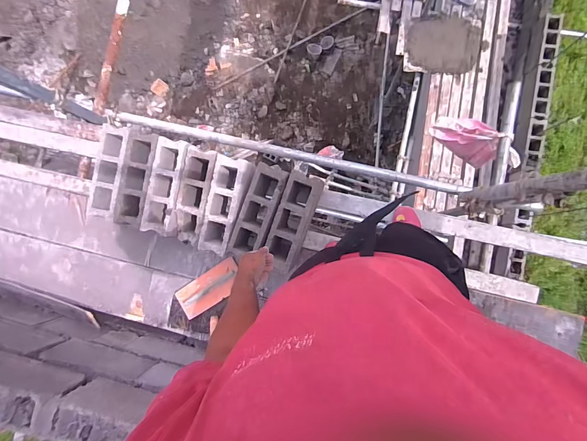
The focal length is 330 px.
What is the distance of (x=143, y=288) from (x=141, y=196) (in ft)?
1.64

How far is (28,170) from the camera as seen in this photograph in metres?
1.77

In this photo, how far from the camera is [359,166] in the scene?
1624mm

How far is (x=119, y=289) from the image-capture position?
169.4cm

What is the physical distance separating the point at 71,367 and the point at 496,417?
1.55 meters

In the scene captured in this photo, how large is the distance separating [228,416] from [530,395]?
20.8 centimetres

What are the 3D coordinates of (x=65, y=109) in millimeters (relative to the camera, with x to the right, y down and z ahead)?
(-1071, -522, 1563)

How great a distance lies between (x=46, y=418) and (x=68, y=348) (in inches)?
17.65

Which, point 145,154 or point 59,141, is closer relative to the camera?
point 145,154

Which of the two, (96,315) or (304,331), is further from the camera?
(96,315)

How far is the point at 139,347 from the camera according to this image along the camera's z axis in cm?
161.8

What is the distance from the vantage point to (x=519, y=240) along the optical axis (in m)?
1.45

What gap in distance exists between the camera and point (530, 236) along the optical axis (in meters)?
1.44

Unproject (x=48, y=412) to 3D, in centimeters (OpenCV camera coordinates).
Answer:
(-79.6, 62.4, 108.2)

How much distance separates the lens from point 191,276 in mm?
1637

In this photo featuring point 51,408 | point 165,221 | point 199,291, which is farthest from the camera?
point 199,291

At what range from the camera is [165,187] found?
4.847 feet

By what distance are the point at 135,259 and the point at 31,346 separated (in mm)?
539

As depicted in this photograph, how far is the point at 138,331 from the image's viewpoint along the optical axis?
70.33 inches

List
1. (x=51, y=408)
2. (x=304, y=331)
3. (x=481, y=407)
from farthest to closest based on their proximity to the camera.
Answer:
(x=51, y=408), (x=304, y=331), (x=481, y=407)

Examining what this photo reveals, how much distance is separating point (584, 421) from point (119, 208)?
157.3cm

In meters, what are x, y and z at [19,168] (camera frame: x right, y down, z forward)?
(-1.474, -0.281, 1.792)

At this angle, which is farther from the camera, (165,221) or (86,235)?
(86,235)
